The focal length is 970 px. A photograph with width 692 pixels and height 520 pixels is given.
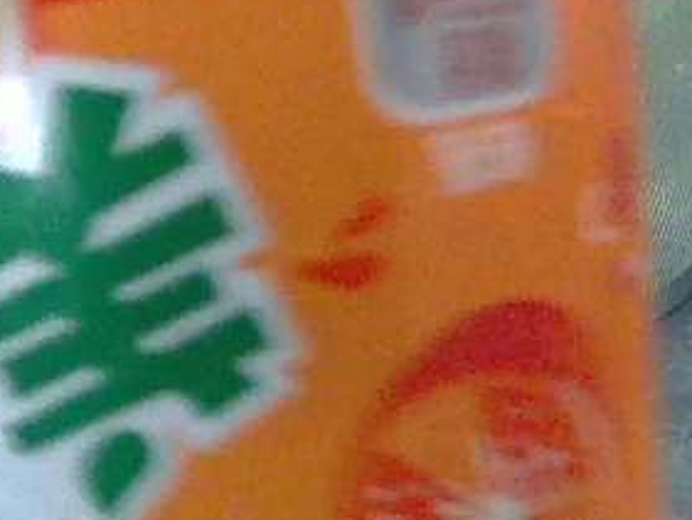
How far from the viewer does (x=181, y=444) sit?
0.172 feet

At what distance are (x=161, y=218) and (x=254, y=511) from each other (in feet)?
0.057

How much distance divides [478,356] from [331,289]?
0.010 meters

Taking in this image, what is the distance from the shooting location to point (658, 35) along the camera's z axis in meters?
0.325

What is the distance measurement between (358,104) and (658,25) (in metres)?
0.296

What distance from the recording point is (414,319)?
5.5 centimetres

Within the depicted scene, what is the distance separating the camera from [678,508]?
36.7 cm

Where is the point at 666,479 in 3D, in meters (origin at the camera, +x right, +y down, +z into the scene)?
(0.117, 0.081, 0.376)

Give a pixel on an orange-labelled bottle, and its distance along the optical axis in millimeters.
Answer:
(151, 341), 51 millimeters

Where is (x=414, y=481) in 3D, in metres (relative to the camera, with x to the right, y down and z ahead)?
(0.004, 0.013, 0.057)

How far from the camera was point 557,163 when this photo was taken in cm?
5.9

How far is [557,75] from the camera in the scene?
59 mm

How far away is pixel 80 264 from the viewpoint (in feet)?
0.164

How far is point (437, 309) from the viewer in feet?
0.184

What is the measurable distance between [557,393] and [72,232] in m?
0.031
